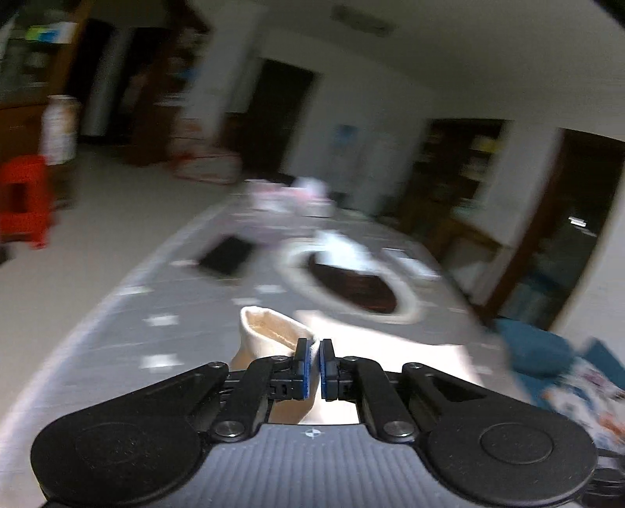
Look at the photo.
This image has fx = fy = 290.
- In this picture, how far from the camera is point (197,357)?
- Roughly 25 centimeters.
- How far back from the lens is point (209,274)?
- Somewhere near 38 centimeters.
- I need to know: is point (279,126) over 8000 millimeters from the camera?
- nope
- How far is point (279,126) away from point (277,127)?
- I'd say 4 centimeters.
